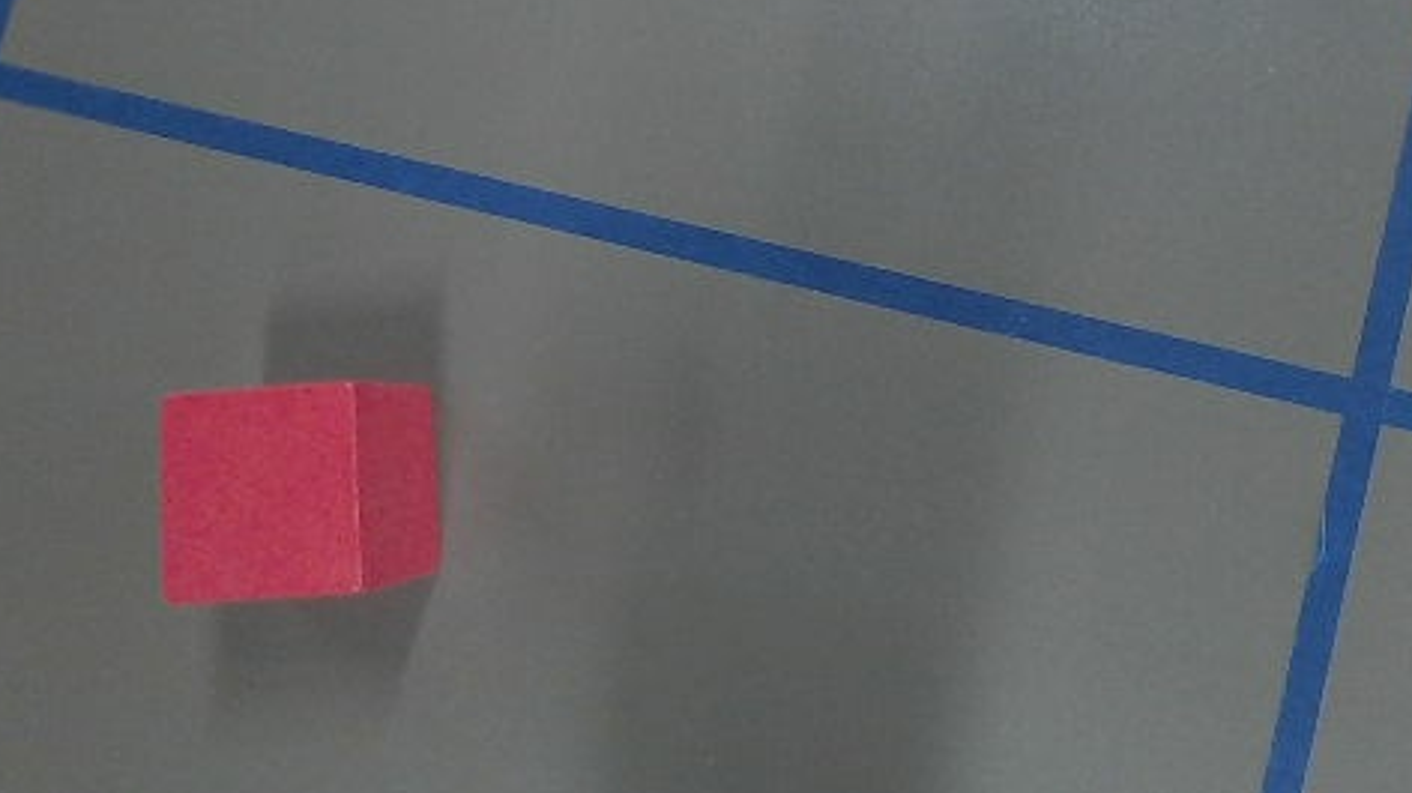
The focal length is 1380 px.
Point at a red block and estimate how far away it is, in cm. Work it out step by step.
Location: (300, 489)
Edges: (293, 388), (305, 597)
Size in the image = √((305 − 293)² + (597 − 388)²) = 209 px
Physical size ≈ 5.0 cm
Distance from the camera = focal length × physical size ÷ size in the image = 1380 × 5.0 ÷ 209 = 33.0 cm
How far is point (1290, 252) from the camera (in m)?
0.371
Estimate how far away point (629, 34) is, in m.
0.387
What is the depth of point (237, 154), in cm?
39.0
